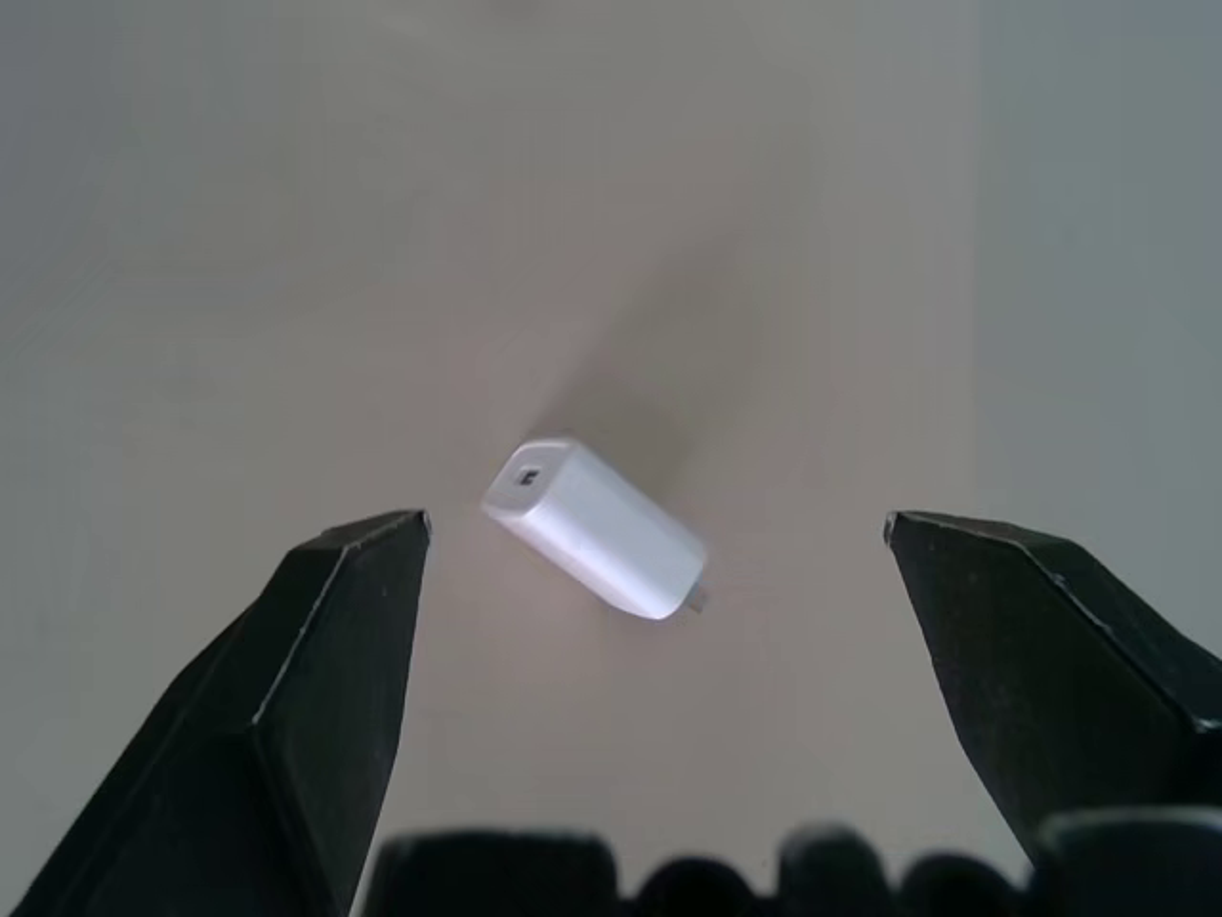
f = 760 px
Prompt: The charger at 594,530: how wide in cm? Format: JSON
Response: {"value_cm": 3.2}

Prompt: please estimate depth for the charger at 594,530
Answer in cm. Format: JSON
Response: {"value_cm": 20.9}

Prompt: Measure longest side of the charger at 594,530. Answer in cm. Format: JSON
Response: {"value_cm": 7.0}

